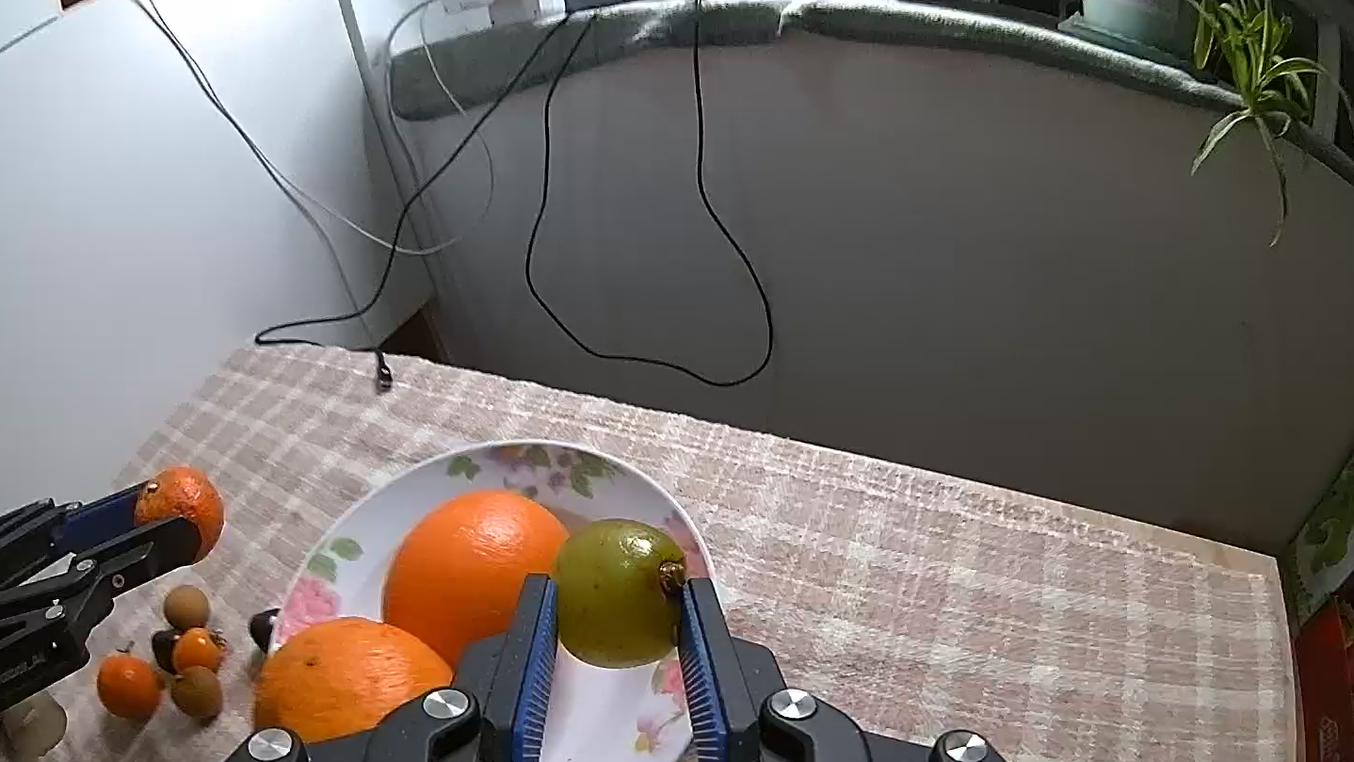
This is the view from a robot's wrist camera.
open gripper how much for the green fruit at pixel (x=620, y=573)?
=> 2.5 cm
Order the floral plate and the green fruit at pixel (x=620, y=573) by distance to the camera: which is closest?
=> The green fruit
Depth reading at the windowsill?
=> 45.7 cm
